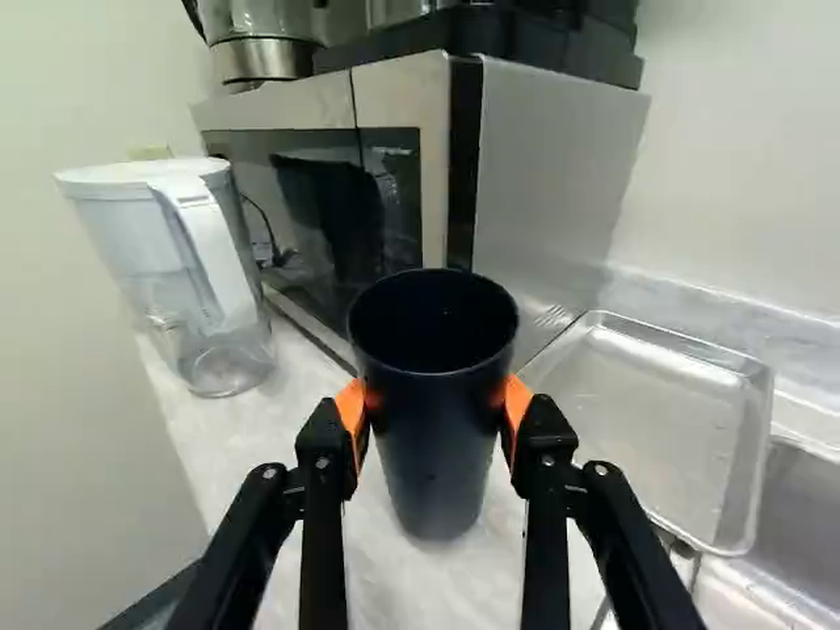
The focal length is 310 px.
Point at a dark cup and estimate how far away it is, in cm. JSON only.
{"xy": [433, 331], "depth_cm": 19.2}
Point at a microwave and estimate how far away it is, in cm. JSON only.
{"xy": [433, 158], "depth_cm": 18.4}
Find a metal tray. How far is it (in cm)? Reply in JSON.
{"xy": [660, 403], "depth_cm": 37.9}
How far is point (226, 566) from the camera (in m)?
0.088
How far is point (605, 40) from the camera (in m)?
0.280
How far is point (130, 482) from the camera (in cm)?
72.9
